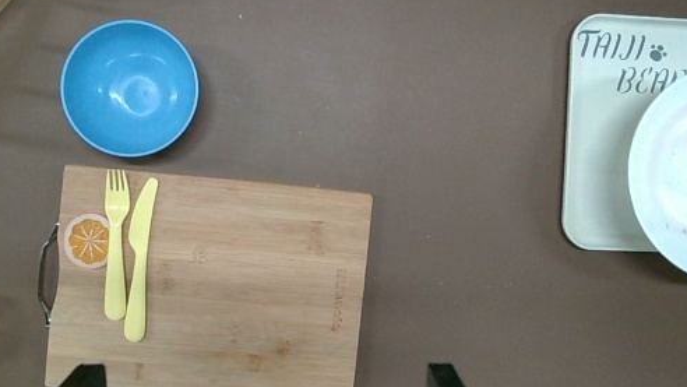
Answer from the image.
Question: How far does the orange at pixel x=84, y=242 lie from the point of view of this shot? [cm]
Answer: 56.8 centimetres from the camera.

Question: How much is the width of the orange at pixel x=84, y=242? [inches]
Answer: I'd estimate 1.9 inches.

